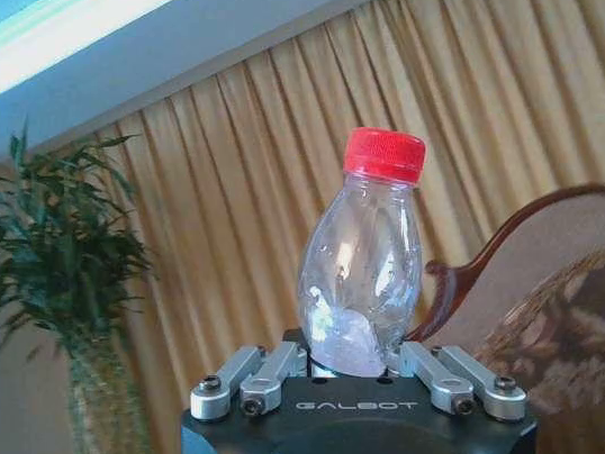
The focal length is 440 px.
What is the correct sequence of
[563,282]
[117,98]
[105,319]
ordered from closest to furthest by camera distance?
1. [563,282]
2. [105,319]
3. [117,98]

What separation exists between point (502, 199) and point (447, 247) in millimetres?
368

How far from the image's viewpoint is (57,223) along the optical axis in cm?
202.4

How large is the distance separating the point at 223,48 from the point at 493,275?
170.7cm

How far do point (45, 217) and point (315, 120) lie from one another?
1382 millimetres

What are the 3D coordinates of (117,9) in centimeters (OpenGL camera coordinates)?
(-75.4, 89.0, -183.9)

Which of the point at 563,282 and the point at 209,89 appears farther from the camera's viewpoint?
the point at 209,89

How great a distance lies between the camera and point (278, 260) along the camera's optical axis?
2.465 metres

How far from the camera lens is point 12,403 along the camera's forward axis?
2424mm

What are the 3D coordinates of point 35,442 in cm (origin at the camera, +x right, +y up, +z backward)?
(-148.1, -119.8, -245.3)

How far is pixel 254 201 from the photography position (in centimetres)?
251.3

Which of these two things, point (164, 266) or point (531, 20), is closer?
point (531, 20)

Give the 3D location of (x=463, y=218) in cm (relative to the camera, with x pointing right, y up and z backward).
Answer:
(79.6, 4.1, -213.6)

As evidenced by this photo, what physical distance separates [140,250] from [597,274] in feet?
6.314

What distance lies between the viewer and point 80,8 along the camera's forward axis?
74.37 inches

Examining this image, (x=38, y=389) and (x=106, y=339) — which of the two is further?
(x=38, y=389)

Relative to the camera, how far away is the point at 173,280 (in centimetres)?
265.8

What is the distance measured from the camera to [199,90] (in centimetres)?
263.3

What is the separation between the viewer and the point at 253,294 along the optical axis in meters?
2.509

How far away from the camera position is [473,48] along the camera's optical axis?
219.4cm

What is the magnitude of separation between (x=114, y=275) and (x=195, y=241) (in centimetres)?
57.5

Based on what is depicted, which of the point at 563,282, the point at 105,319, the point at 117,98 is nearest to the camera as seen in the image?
the point at 563,282

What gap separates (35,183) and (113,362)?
0.931 meters
